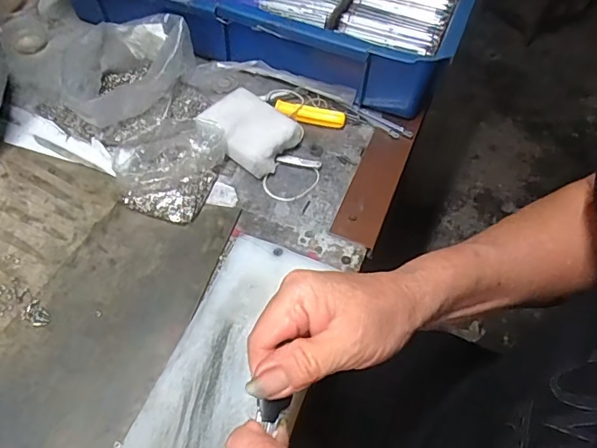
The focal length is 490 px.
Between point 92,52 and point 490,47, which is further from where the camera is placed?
point 490,47

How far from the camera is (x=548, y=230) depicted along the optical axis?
0.314 meters

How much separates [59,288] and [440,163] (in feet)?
3.622

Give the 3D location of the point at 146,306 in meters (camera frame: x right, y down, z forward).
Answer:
(-0.111, 0.061, 0.358)

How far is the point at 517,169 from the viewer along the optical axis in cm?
129.5

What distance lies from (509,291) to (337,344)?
0.133 m

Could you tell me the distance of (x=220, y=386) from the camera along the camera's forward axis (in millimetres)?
321

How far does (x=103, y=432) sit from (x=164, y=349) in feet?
0.204

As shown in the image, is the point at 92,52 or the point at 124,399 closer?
the point at 124,399

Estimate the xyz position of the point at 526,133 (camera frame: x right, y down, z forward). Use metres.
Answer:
(0.638, -0.252, 1.348)

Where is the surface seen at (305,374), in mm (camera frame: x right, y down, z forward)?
(3, 74, 239)

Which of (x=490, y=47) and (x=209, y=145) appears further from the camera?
(x=490, y=47)

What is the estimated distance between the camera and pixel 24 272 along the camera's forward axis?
36.9 centimetres

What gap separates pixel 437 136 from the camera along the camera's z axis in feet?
4.349

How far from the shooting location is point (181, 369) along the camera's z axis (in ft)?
1.064

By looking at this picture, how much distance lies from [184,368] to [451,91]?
129.7cm

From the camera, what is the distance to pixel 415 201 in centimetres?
120.7

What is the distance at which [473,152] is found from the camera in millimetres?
1323

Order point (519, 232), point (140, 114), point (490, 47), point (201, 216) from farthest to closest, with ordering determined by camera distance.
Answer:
point (490, 47), point (140, 114), point (201, 216), point (519, 232)

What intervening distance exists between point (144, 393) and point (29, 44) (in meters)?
0.410

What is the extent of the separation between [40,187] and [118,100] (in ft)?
0.324

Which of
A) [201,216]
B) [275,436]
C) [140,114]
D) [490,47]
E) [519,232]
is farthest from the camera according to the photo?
[490,47]

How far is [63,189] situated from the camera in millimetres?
414
